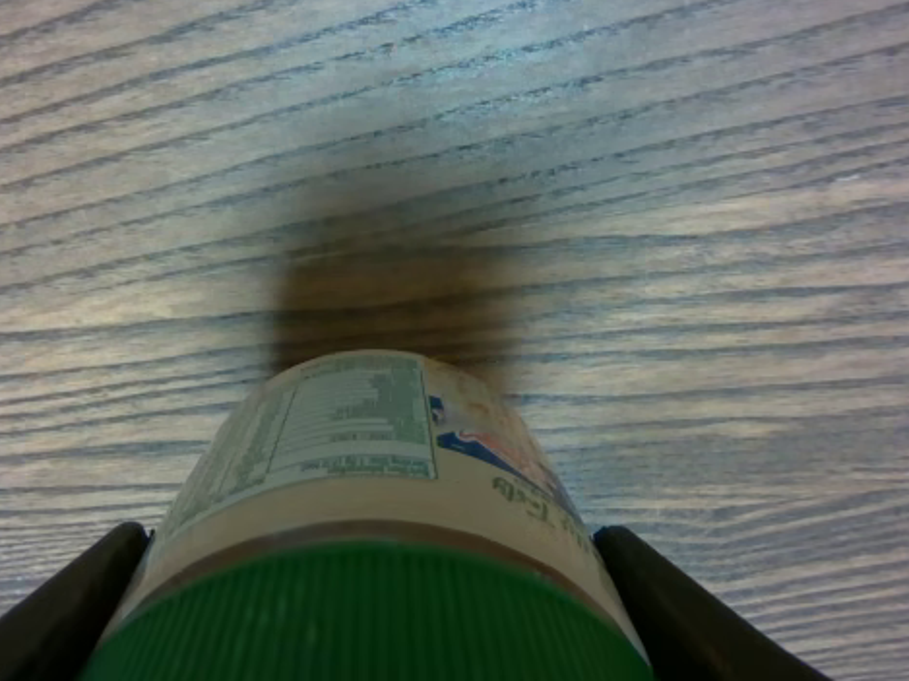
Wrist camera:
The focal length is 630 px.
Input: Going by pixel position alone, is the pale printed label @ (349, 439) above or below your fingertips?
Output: The pale printed label @ (349, 439) appears above the fingertips in the 2D image.
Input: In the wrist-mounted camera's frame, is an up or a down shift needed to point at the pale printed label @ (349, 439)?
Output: The gripper, to aim squarely at the pale printed label @ (349, 439), must move in the image up.
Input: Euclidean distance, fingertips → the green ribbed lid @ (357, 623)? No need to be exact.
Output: From the end effector fingertips to the green ribbed lid @ (357, 623) it is 0.04 metres.
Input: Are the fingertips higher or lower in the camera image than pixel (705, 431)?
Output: The fingertips are lower in the camera image.
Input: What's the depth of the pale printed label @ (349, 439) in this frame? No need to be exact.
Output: The distance from the camera to the pale printed label @ (349, 439) is 0.08 metres.
